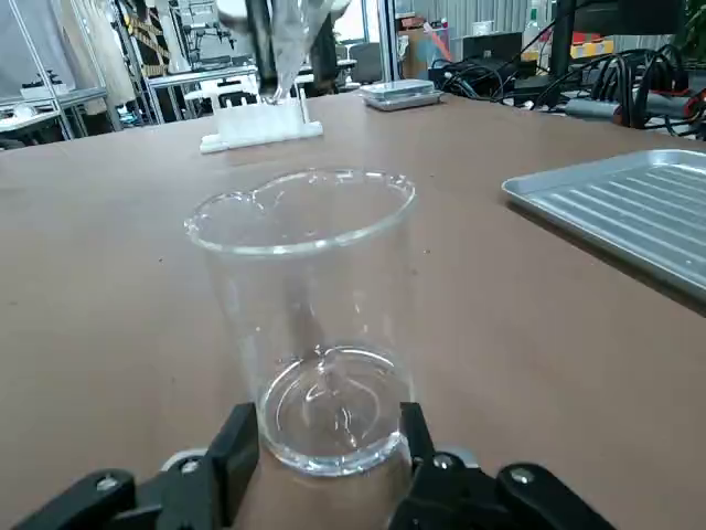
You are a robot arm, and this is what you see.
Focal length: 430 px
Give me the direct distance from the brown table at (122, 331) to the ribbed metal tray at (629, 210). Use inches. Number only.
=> 14.8
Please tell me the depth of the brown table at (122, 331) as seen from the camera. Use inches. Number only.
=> 10.7
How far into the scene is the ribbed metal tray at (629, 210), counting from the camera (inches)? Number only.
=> 12.9
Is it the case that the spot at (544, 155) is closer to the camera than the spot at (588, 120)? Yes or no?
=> Yes
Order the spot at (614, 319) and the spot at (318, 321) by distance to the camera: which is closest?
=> spot at (318, 321)
